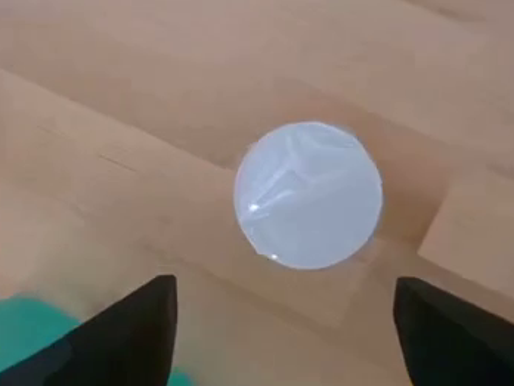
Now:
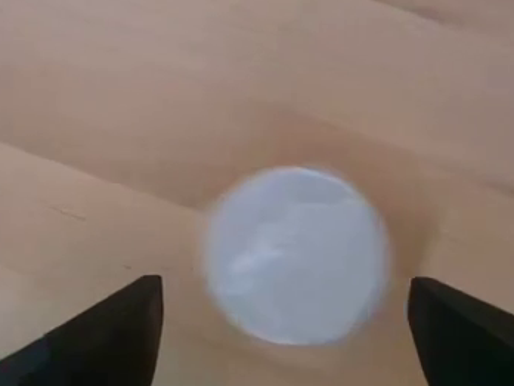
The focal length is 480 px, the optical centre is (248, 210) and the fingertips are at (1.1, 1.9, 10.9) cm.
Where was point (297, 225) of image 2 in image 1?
[311, 169]
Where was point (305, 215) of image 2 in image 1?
[318, 161]
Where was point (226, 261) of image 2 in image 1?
[250, 193]
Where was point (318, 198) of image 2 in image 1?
[330, 147]
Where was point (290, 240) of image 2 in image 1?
[304, 182]
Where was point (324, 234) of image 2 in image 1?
[332, 178]
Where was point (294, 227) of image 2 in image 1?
[308, 171]
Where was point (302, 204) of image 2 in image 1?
[316, 151]
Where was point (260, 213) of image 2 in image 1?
[282, 156]
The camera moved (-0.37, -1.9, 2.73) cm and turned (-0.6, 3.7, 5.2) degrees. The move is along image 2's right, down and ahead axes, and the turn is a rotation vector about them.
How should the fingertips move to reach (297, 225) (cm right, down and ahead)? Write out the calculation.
Match in image 1: (311, 169)
Lens distortion: small
With the camera's turn undone = (311, 169) rotated by (0.6, -3.7, -5.2) degrees = (276, 160)
Shift in y = 160 - 225 = -65 px
Pixels from centre = 160 - 210 = -50 px
Depth = (focal length * move down - pixels from centre * move ahead) / shift = (480 * (-1.9) - (-50) * 2.73) / (-65) = (-912 - (-136.5)) / (-65) = -775.5 / (-65) = 11.9 cm
Right of the camera = (x - centre x) * depth / focal length = (297 - 248) * 11.9 / 480 = 1.2 cm
Down from the camera = (y - centre y) * depth / focal length = (225 - 210) * 11.9 / 480 = 0.4 cm
Offset = (right, down, depth) - fingertips = (1.2, 0.4, 11.9) - (1.1, 1.9, 10.9) = (0.1, -1.5, 1.0) cm
Is that point where the fingertips would close? maybe
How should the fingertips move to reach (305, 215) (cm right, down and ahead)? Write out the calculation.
Match in image 1: (318, 161)
Lens distortion: small
With the camera's turn undone = (318, 161) rotated by (0.6, -3.7, -5.2) degrees = (282, 152)
Shift in y = 152 - 215 = -63 px
Pixels from centre = 152 - 210 = -58 px
Depth = (focal length * move down - pixels from centre * move ahead) / shift = (480 * (-1.9) - (-58) * 2.73) / (-63) = (-912 - (-158.34)) / (-63) = -753.66 / (-63) = 12.0 cm
Right of the camera = (x - centre x) * depth / focal length = (305 - 248) * 12.0 / 480 = 1.4 cm
Down from the camera = (y - centre y) * depth / focal length = (215 - 210) * 12.0 / 480 = 0.1 cm
Offset = (right, down, depth) - fingertips = (1.4, 0.1, 12.0) - (1.1, 1.9, 10.9) = (0.3, -1.8, 1.1) cm
Is that point where the fingertips would close? no
